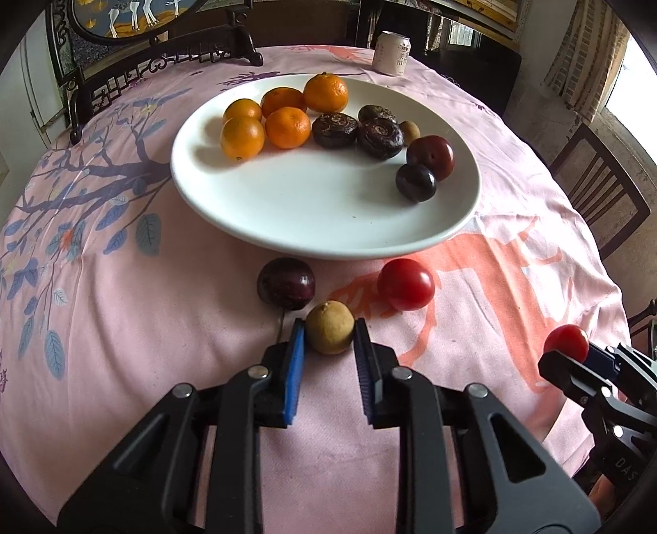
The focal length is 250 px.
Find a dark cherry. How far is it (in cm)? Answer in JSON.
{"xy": [286, 282], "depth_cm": 12.0}
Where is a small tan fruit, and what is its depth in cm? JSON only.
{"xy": [329, 333], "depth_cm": 11.1}
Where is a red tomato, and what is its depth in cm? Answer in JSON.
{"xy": [405, 284], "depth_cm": 12.6}
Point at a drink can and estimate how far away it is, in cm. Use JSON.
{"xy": [392, 54], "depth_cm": 33.5}
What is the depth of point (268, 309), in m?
0.13
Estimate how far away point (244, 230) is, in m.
0.12
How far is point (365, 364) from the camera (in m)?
0.09
